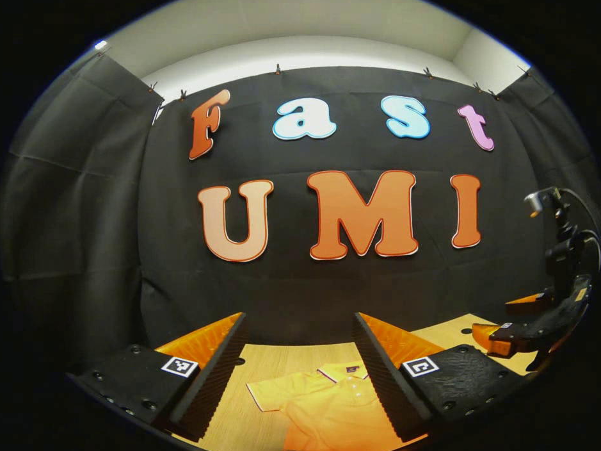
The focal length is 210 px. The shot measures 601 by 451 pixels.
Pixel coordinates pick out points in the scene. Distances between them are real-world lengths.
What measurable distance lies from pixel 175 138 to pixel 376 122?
0.902 metres

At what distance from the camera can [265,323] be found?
660mm

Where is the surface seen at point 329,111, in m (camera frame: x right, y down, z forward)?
(0.114, -0.510, 0.685)

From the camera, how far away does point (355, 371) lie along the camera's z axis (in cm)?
44.4

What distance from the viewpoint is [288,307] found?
657mm

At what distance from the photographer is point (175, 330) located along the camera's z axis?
607mm

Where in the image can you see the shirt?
[332,403]

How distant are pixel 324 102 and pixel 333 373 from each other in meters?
1.091

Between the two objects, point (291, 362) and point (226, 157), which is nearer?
point (291, 362)

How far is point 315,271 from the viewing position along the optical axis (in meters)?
0.655

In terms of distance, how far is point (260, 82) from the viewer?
0.741 metres

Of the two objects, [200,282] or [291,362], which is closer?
[291,362]

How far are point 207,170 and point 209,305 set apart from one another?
0.595 m

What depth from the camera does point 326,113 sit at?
688mm

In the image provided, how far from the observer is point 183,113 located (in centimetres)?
79.1

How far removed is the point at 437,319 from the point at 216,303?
886 millimetres

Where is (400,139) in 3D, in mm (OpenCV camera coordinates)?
(386, -373, 656)
